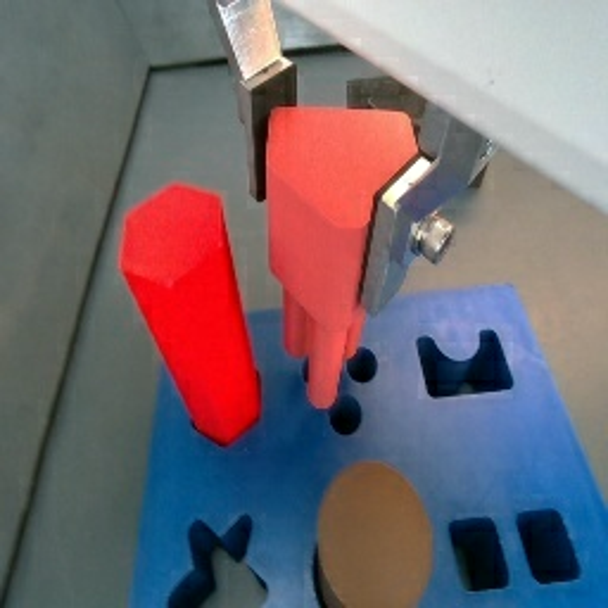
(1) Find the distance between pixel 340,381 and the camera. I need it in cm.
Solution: 21.9
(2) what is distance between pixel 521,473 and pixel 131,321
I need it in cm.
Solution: 28.6
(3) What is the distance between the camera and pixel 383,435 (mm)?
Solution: 202
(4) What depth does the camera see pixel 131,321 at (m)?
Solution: 0.310
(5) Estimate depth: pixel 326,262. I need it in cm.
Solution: 12.7
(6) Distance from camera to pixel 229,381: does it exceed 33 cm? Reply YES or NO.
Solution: NO
